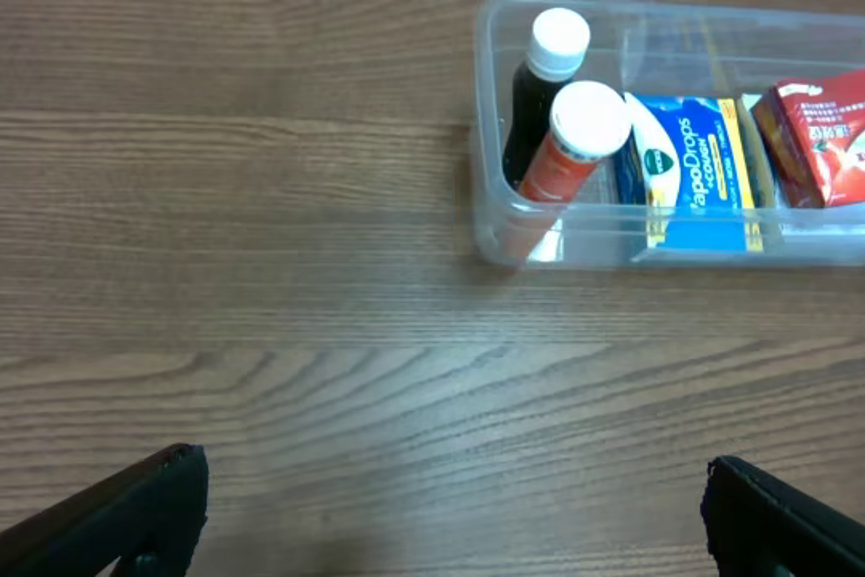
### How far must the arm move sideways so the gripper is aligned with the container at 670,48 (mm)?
right by 132 millimeters

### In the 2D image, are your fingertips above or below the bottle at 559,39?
below

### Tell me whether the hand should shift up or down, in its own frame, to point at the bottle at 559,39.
up

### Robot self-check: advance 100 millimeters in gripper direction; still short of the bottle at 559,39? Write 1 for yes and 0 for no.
1

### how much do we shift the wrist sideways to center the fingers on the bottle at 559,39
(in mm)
right by 52 millimeters

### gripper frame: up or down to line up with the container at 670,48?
up

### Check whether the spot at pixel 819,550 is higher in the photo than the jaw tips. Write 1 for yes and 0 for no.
0

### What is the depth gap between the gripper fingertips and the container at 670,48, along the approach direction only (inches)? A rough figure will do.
11 inches

